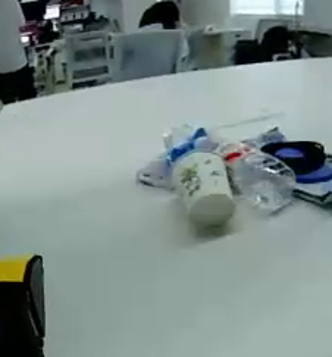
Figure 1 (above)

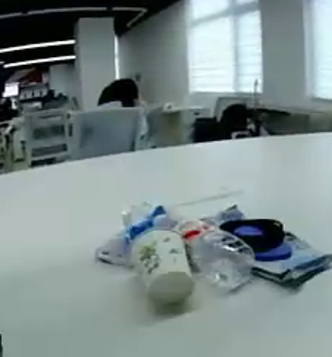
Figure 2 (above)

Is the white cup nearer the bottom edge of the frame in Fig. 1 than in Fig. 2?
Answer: no
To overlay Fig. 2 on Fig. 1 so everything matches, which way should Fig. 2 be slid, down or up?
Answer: up
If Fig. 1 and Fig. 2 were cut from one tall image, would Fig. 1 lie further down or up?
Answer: down
